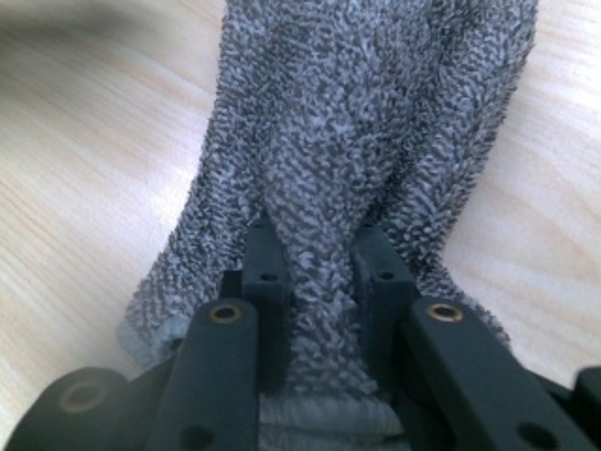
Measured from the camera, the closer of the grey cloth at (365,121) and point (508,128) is the grey cloth at (365,121).
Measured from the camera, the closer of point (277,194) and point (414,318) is point (414,318).
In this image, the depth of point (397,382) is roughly 0.079 m.
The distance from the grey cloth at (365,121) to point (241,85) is 0.040 m.
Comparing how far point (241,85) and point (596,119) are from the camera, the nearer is point (241,85).
